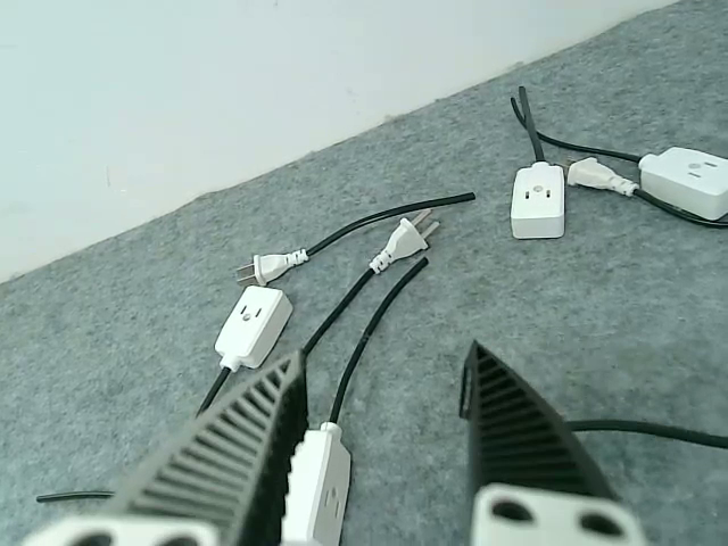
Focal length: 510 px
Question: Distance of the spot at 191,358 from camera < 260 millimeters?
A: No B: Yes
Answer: A

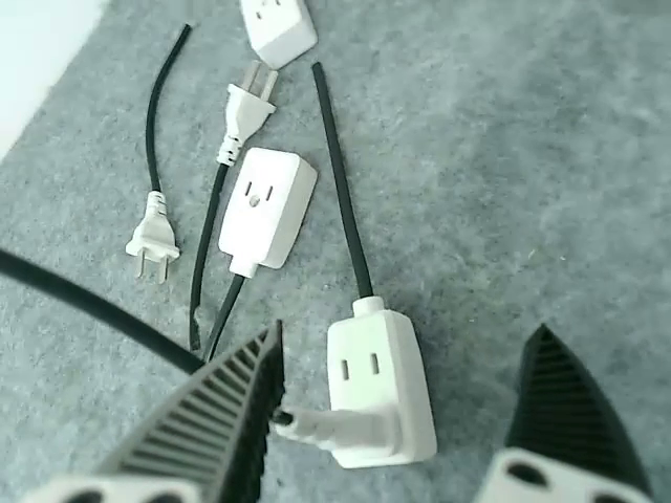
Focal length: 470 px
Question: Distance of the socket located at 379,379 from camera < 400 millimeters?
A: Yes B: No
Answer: A

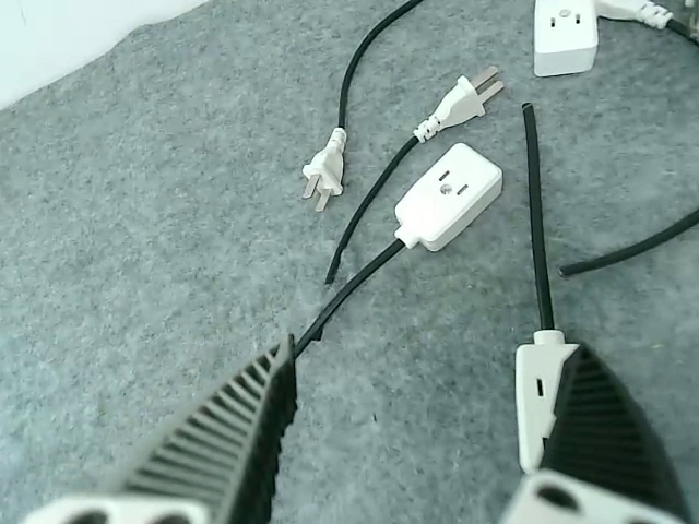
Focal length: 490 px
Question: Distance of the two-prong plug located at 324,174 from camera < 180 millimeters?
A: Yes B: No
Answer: B

